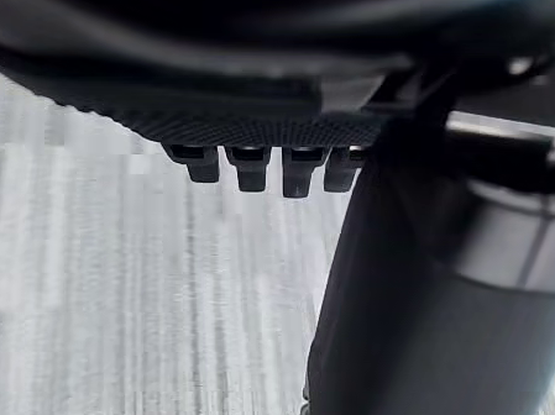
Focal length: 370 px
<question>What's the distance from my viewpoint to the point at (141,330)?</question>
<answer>51.9 cm</answer>
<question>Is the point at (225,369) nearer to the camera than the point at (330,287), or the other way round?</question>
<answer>the point at (330,287)</answer>
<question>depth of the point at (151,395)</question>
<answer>49.7 cm</answer>
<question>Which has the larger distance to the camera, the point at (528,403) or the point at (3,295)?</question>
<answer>the point at (3,295)</answer>
